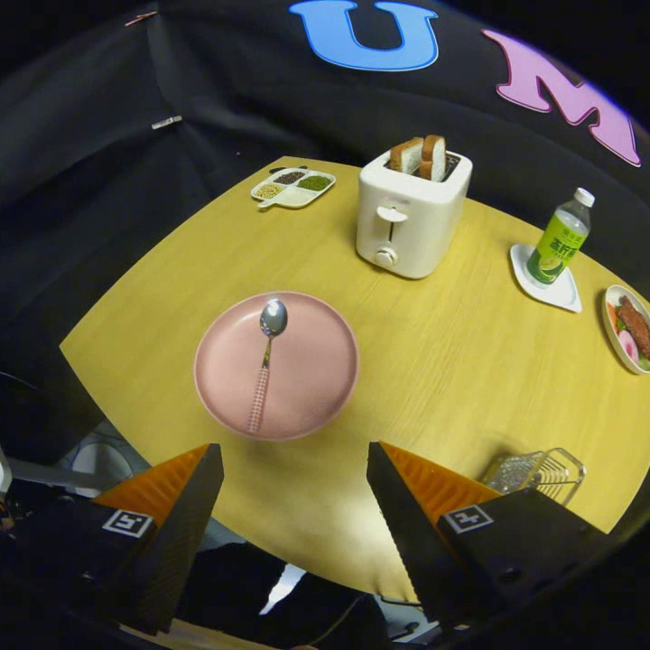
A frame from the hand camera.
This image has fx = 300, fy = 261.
[request] Determine the physical width of the pink plate at pixel <318, 378>. Report lengths in cm. Round it. Number only.
[reply] 20
[request] I need the actual distance from the spoon at pixel <265, 360> to the divided snack dish at pixel <292, 187>, not the on-screen one. Report lengths in cm. Round it. Number only.
[reply] 48
[request] Say which is more distant from the camera: the pink plate at pixel <318, 378> or the divided snack dish at pixel <292, 187>.
[reply] divided snack dish
[request] Distance between the pink plate at pixel <318, 378> and the white toaster at pixel <413, 213> please
Report lengths in cm. Round it. Number only.
[reply] 25
